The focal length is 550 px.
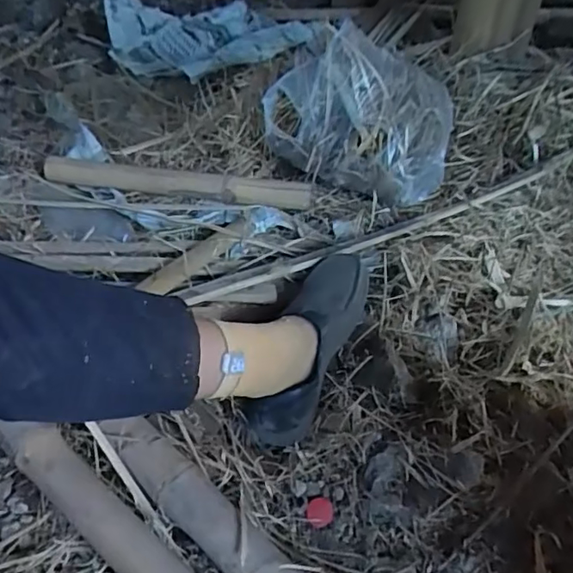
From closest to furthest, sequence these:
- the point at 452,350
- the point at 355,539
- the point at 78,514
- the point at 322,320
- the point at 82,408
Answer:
the point at 82,408
the point at 78,514
the point at 355,539
the point at 322,320
the point at 452,350

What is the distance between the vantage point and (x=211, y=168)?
3.189 feet

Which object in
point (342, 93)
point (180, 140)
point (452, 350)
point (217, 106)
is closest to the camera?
point (452, 350)

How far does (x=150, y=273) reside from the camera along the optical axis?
738 millimetres

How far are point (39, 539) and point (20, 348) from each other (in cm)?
25.8

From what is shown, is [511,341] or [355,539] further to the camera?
[511,341]

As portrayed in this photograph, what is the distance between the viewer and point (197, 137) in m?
0.98

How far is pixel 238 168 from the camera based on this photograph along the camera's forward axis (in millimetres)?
943

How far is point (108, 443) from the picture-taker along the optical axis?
577 mm

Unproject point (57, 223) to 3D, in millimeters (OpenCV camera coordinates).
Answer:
(-349, -96, 842)

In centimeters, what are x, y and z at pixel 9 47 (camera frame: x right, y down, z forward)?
(-61.5, -52.9, 123.2)

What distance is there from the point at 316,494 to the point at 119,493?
0.713ft

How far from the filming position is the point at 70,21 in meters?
1.33

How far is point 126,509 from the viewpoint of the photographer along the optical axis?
546 mm

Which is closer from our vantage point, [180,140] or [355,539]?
[355,539]

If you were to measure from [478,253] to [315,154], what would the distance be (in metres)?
0.29

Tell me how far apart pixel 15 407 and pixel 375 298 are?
510 millimetres

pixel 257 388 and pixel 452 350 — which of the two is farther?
pixel 452 350

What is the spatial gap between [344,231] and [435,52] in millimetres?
601

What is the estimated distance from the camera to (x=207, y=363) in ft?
1.84

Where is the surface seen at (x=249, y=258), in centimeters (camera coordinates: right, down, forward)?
(-5.3, -4.0, 79.9)

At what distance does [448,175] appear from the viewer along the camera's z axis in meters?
0.94

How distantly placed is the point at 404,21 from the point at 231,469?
117.3 centimetres
